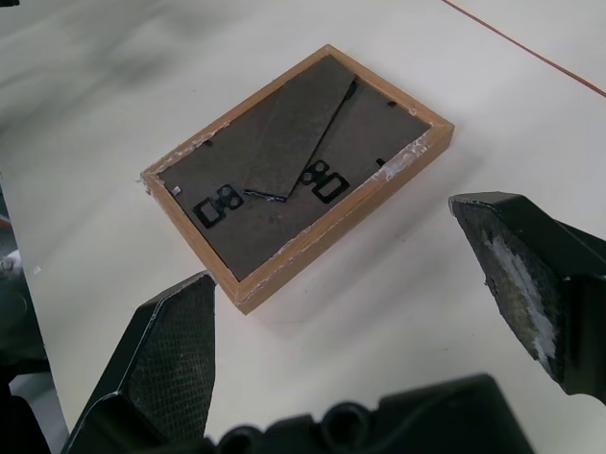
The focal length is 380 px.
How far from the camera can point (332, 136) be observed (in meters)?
0.230

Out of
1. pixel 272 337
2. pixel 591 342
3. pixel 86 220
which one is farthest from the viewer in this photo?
pixel 86 220

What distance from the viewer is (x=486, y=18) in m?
0.283

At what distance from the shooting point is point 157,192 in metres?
0.234

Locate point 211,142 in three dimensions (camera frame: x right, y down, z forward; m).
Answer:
(-0.059, -0.055, 0.244)

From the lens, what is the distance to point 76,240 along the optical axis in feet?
0.866

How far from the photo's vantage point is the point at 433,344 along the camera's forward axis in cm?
18.8

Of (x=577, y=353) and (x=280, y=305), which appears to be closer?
(x=577, y=353)

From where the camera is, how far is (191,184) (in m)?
0.231

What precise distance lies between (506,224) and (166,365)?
0.234 feet

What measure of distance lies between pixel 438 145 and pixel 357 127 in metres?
0.048

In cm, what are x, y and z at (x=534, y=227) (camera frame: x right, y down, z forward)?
(4.2, 0.0, 6.9)

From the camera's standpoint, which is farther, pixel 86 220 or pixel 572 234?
pixel 86 220

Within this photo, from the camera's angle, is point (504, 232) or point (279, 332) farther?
point (279, 332)

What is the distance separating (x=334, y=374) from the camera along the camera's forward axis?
19.0 centimetres

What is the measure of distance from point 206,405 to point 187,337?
1.5 cm

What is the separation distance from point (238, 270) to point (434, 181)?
124mm

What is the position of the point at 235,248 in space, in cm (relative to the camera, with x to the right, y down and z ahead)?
(-3.6, 1.1, 20.6)

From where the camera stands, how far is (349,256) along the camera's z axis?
21.0cm

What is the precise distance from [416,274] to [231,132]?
0.143 metres

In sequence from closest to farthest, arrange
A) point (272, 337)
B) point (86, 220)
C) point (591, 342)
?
point (591, 342), point (272, 337), point (86, 220)

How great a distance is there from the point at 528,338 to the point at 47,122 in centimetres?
38.5

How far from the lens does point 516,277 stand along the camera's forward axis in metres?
0.075
